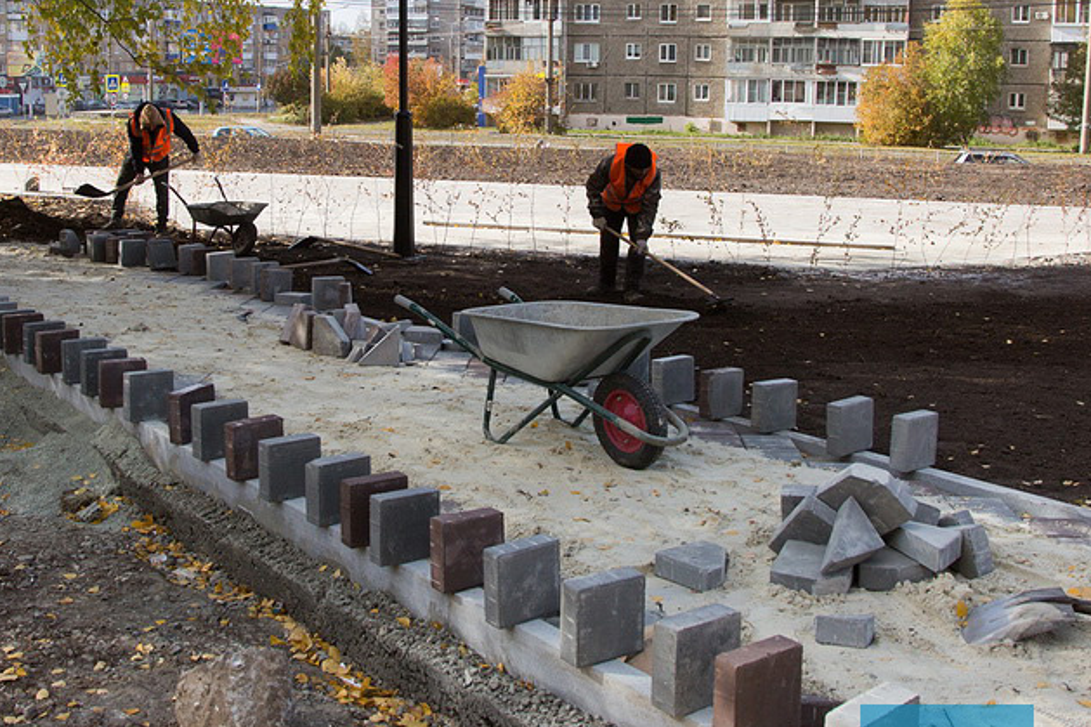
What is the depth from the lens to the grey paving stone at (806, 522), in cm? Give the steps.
Edges: (772, 536), (830, 536)
True size across the view ≈ 17.4 cm
Apparent size = 830 - 772 = 58 px
Focal length ≈ 1270 px
Depth = focal length · true size / apparent size = 1270 · 17.4 / 58 = 381.0 cm
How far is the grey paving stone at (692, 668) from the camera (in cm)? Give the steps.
Edges: (691, 609), (691, 714)
True size across the view ≈ 23.6 cm
Apparent size = 714 - 609 = 105 px
Depth = focal length · true size / apparent size = 1270 · 23.6 / 105 = 285.4 cm
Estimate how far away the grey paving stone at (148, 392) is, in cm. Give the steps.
Edges: (148, 369), (148, 420)
True size across the view ≈ 21.6 cm
Apparent size = 420 - 369 = 51 px
Depth = focal length · true size / apparent size = 1270 · 21.6 / 51 = 537.9 cm
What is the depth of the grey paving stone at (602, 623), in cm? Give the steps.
Edges: (602, 571), (602, 662)
True size across the view ≈ 22.6 cm
Apparent size = 662 - 571 = 91 px
Depth = focal length · true size / apparent size = 1270 · 22.6 / 91 = 315.4 cm
